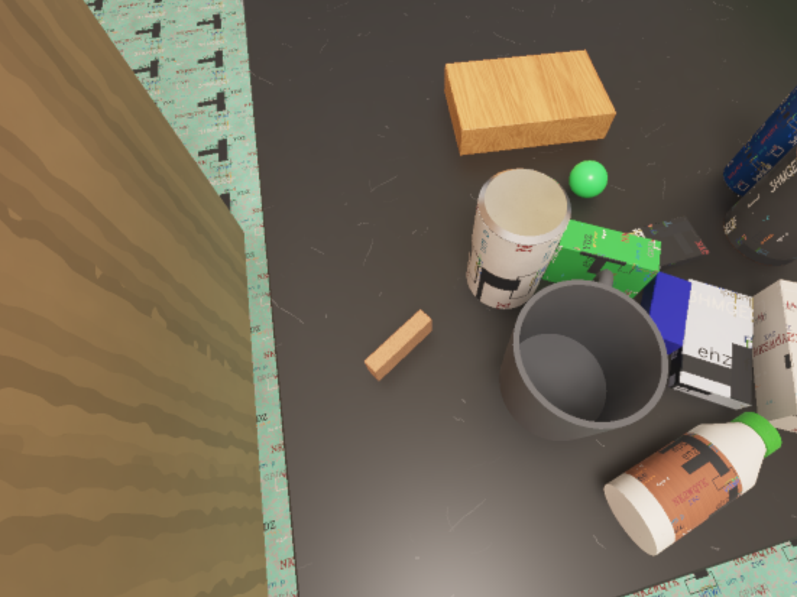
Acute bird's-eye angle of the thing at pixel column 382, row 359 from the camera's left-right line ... 43 deg
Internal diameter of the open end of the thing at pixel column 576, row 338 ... 0.092 m
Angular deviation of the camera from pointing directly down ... 24 deg
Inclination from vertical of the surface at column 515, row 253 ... 0 deg
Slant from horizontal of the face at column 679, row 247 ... 0 deg
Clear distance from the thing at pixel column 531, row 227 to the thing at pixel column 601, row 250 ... 0.005 m
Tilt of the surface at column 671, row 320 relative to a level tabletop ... 0 deg
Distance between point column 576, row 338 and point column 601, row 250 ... 0.080 m
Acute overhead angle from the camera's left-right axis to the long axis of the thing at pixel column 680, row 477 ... 25 deg
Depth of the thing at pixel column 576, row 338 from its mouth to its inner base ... 0.091 m
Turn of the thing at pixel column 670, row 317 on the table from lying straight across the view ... 66 deg
